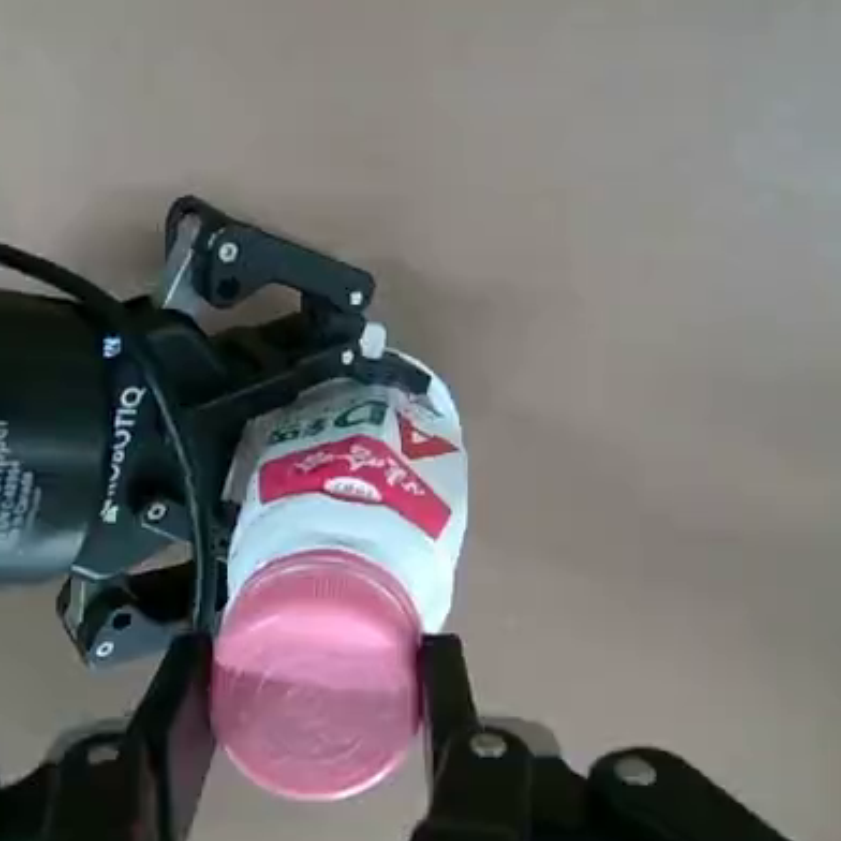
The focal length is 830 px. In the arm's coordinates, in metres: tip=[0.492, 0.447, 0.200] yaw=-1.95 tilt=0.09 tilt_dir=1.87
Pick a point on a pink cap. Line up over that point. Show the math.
Pink cap: pixel (314, 679)
Going straight down, the gripper lands at: (322, 667)
Offset right in the picture ≈ 0.000 m
Offset up in the picture ≈ 0.003 m
Picture right, in the arm's axes = (cos(yaw), sin(yaw)) = (cos(-1.95), sin(-1.95)) = (-0.370, -0.929)
Picture up, in the arm's axes = (-sin(yaw), cos(yaw)) = (0.929, -0.370)
Move = offset right · picture right + offset up · picture up = 0.000 · (-0.370, -0.929) + 0.003 · (0.929, -0.370) = (0.003, -0.001) m
Target = tip + move = (0.492, 0.447) + (0.003, -0.001) = (0.495, 0.446) m
Length of the move = √(0.003² + (-0.001)²) = 0.003 m
Lined up before the move (within 0.02 m)? 0.003 < 0.02, so yes
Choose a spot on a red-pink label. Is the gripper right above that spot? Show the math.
Red-pink label: pixel (357, 468)
Going straight down, the gripper lands at: (322, 667)
Offset right in the picture ≈ 0.003 m
Offset up in the picture ≈ 0.026 m
Picture right, in the arm's axes = (cos(yaw), sin(yaw)) = (cos(-1.95), sin(-1.95)) = (-0.370, -0.929)
Picture up, in the arm's axes = (-sin(yaw), cos(yaw)) = (0.929, -0.370)
Move = offset right · picture right + offset up · picture up = 0.003 · (-0.370, -0.929) + 0.026 · (0.929, -0.370) = (0.023, -0.012) m
Target = tip + move = (0.492, 0.447) + (0.023, -0.012) = (0.515, 0.435) m
Length of the move = √(0.023² + (-0.012)²) = 0.026 m
Lined up (within 0.02 m)? 0.026 ≥ 0.02, so no
